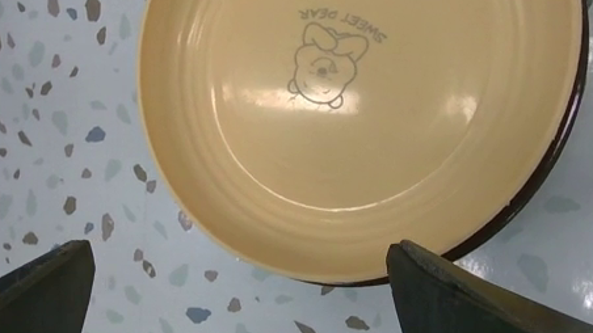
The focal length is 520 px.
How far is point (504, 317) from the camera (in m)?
0.09
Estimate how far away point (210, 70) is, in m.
0.27
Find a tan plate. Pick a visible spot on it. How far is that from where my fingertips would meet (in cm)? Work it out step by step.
Where the fingertips would meet: pixel (237, 249), depth ~ 14.9 cm
Tan plate: pixel (361, 34), depth ~ 22.7 cm
Ahead = object depth - fingertip depth = 22.7 - 14.9 = 7.8 cm
Right of the fingertips ~ 5.4 cm
Down from the fingertips ~ -8.5 cm
Distance = sqrt(ahead**2 + right**2 + down**2) = sqrt(7.8**2 + 5.4**2 + (-8.5)**2) = 12.7 cm
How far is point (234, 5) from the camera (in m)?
0.26
